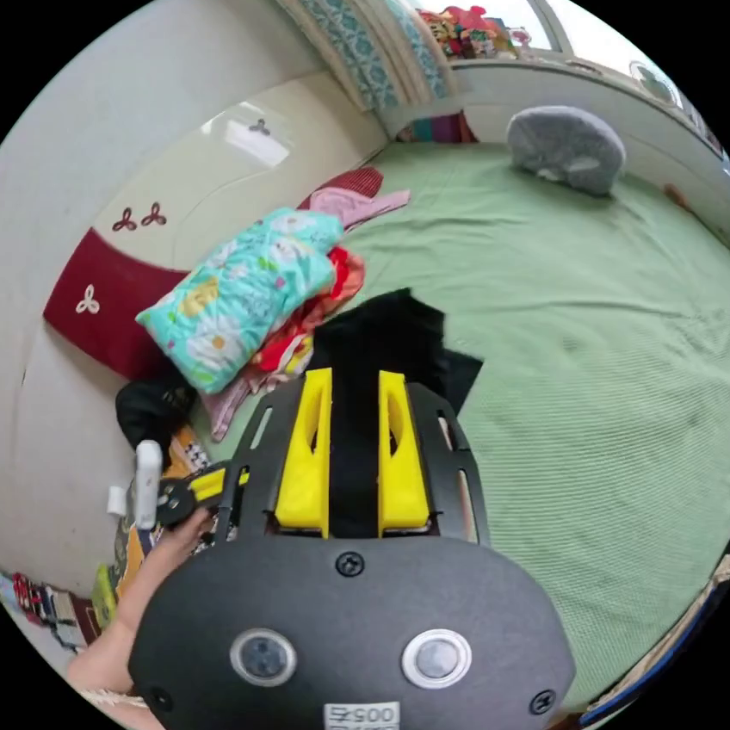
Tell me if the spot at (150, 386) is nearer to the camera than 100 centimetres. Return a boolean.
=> true
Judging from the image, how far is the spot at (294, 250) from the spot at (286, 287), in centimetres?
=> 9.9 centimetres
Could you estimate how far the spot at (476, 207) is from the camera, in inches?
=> 22.4 inches
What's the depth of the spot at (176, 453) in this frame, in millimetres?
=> 551 millimetres
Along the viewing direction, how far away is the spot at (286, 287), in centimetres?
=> 48.6 centimetres
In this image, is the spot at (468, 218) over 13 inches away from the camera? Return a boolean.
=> true
